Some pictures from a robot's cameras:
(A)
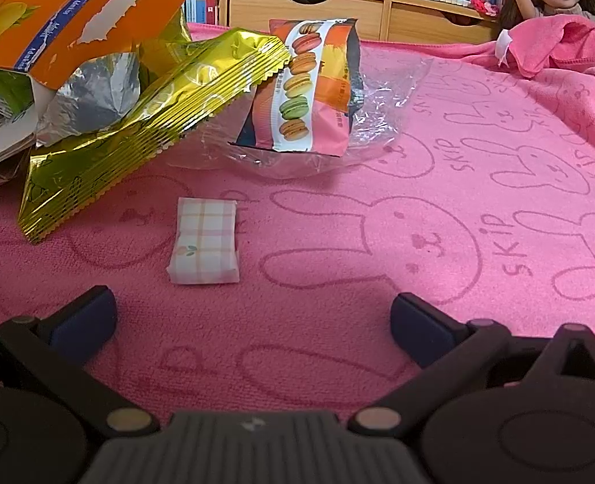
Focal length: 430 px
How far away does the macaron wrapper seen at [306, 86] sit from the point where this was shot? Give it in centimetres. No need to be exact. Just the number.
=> 17
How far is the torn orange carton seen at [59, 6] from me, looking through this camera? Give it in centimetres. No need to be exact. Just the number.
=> 14
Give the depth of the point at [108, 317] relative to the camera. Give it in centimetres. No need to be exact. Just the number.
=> 13
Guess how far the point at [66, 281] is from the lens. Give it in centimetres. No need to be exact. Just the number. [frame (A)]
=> 15
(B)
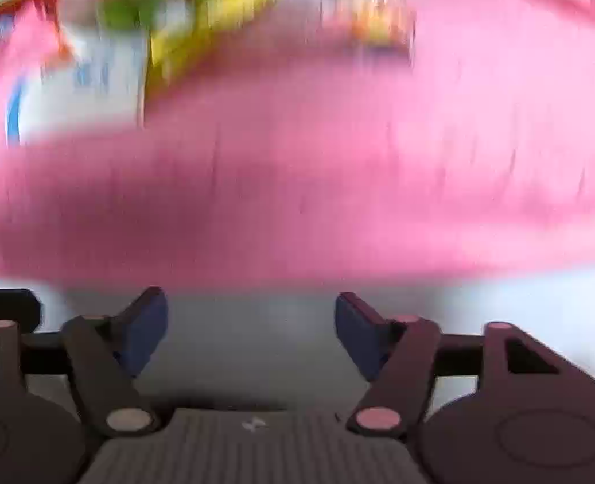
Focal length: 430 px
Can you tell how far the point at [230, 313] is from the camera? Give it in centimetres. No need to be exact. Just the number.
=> 28
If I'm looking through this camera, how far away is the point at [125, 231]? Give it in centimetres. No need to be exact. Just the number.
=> 22
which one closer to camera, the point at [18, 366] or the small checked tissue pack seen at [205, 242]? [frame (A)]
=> point at [18, 366]
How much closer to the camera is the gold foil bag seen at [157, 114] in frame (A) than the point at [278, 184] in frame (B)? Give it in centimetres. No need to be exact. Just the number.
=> 3
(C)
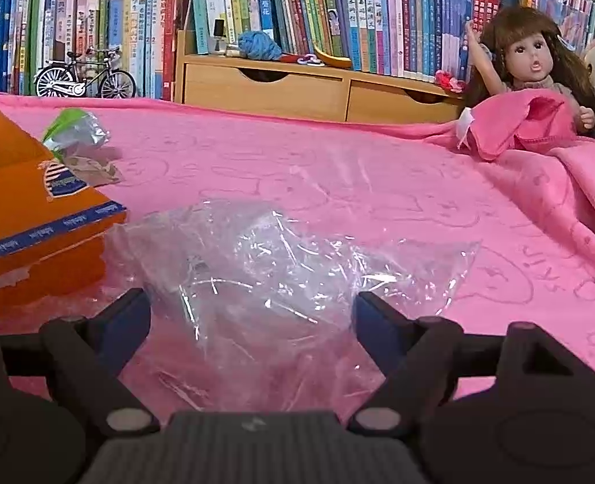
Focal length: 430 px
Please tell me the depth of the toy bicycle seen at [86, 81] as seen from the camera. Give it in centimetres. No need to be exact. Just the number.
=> 60
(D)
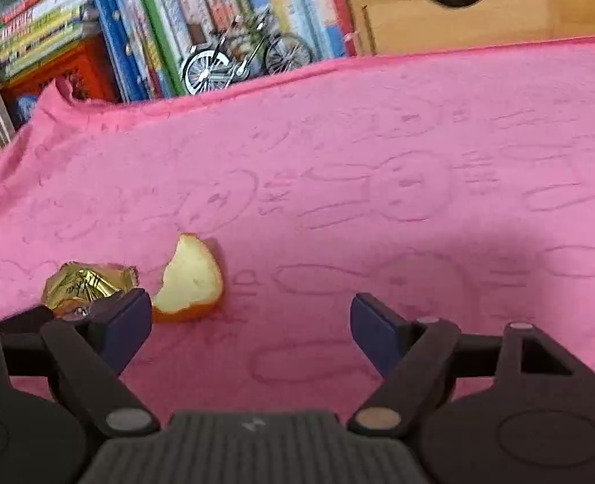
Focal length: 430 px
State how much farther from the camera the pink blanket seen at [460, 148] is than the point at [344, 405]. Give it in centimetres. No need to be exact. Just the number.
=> 12
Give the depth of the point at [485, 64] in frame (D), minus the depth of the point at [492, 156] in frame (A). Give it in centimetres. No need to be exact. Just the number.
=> 10
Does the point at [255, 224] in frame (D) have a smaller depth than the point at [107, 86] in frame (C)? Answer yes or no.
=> yes
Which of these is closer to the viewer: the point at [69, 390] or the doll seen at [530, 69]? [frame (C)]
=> point at [69, 390]
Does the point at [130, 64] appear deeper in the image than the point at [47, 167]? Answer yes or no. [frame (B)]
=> yes
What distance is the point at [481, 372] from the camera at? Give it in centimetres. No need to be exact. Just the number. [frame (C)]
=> 9
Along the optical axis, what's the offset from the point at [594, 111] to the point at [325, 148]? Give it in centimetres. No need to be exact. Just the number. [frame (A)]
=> -15
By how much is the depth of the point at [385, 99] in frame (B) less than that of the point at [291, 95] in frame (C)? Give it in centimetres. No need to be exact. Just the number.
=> 38
